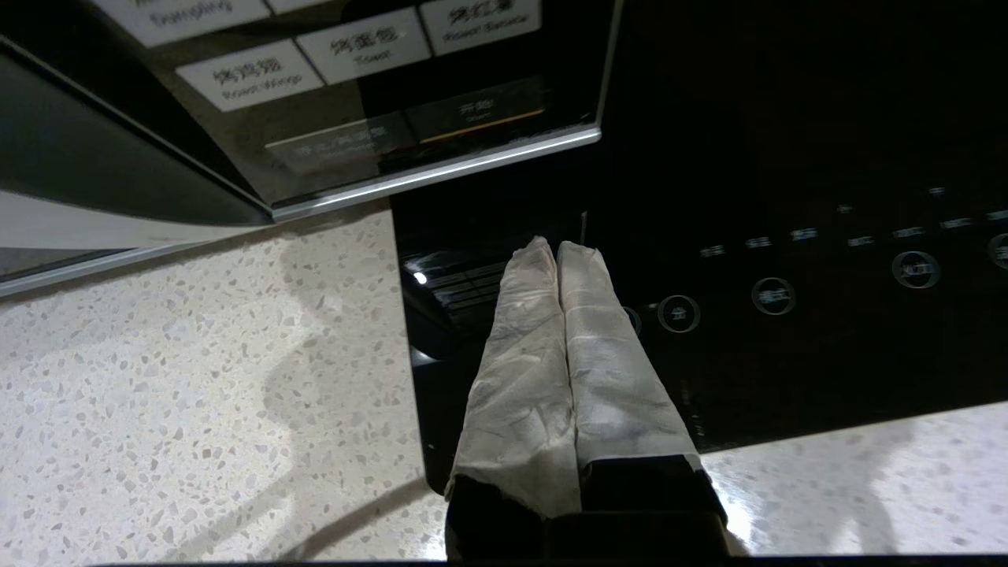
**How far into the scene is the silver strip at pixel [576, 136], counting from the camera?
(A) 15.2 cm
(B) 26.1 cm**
(A) 15.2 cm

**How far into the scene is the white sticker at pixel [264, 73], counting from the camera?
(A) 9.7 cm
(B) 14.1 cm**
(A) 9.7 cm

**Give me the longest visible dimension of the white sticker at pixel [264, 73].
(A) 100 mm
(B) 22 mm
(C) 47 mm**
(B) 22 mm

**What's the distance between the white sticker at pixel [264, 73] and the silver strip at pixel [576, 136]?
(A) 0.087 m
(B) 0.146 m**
(A) 0.087 m

